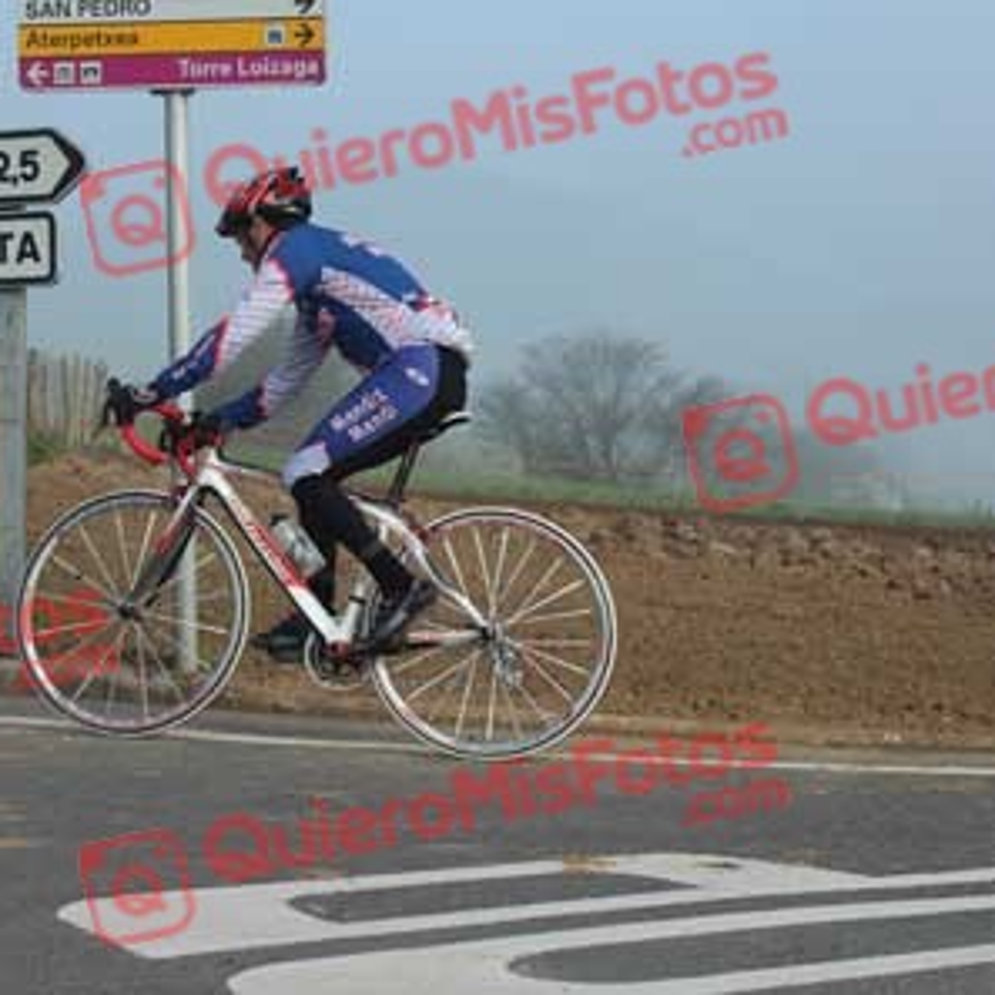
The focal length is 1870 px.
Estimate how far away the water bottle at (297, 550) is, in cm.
646.5
